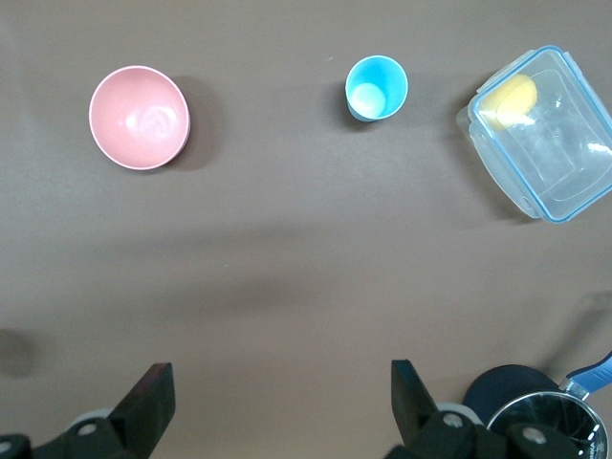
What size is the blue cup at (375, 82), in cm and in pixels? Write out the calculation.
Actual size ~ 8.8 cm
Edge pixels: (370, 56), (383, 119)
Size in the image = sqrt((383 - 370)**2 + (119 - 56)**2) = 64 px
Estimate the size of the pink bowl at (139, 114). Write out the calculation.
Actual size ~ 13.3 cm
Edge pixels: (104, 153), (173, 83)
Size in the image = sqrt((173 - 104)**2 + (153 - 83)**2) = 98 px
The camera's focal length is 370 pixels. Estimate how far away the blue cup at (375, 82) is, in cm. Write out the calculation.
Distance = focal length * actual size / size in the image = 370 * 8.8 / 64 = 50.9 cm
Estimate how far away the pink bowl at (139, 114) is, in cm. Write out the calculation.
Distance = focal length * actual size / size in the image = 370 * 13.3 / 98 = 50.2 cm
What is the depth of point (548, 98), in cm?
47.5
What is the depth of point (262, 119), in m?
0.536
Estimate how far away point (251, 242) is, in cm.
55.7
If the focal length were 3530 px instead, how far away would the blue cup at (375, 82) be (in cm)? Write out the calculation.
Distance = focal length * actual size / size in the image = 3530 * 8.8 / 64 = 485.4 cm
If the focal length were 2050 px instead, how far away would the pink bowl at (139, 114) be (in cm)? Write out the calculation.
Distance = focal length * actual size / size in the image = 2050 * 13.3 / 98 = 278.2 cm
